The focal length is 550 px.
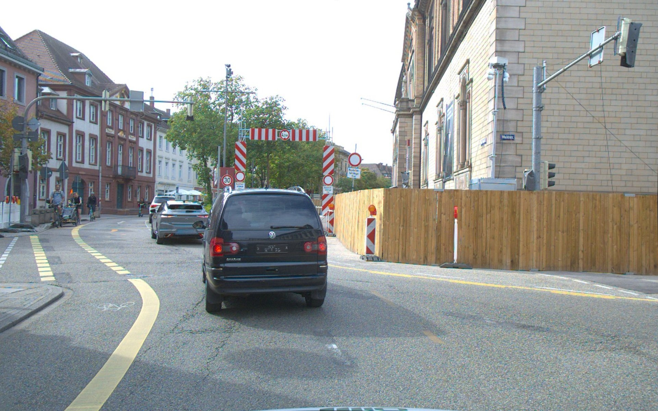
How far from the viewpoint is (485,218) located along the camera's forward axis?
14.7 m

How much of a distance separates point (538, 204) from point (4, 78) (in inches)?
1565

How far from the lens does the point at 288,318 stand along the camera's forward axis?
24.6ft

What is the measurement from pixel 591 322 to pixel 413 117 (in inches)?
1693

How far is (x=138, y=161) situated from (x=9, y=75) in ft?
77.0

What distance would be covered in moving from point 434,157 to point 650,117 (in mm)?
18825

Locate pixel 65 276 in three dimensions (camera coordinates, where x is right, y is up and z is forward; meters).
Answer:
(-5.65, -1.50, 11.65)

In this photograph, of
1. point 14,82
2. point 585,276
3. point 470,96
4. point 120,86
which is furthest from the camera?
point 120,86

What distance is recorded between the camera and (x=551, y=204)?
14.6 m

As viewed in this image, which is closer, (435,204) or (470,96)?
(435,204)

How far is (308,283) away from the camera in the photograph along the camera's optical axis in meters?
7.40

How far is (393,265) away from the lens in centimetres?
1461

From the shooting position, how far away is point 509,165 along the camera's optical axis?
19.7 meters

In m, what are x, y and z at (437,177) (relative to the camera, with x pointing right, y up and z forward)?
(6.61, 1.50, 35.45)

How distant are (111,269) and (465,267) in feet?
28.6

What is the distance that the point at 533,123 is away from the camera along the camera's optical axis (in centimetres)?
1948

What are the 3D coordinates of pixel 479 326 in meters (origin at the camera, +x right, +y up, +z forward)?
(1.92, -1.57, 7.34)

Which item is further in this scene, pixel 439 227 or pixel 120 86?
pixel 120 86

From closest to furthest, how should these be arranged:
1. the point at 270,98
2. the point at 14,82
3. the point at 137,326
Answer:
the point at 137,326 → the point at 14,82 → the point at 270,98

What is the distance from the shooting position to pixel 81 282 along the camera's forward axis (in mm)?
11025

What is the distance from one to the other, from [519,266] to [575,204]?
2.14 m

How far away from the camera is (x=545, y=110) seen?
1971 centimetres

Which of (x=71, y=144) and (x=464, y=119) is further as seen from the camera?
(x=71, y=144)
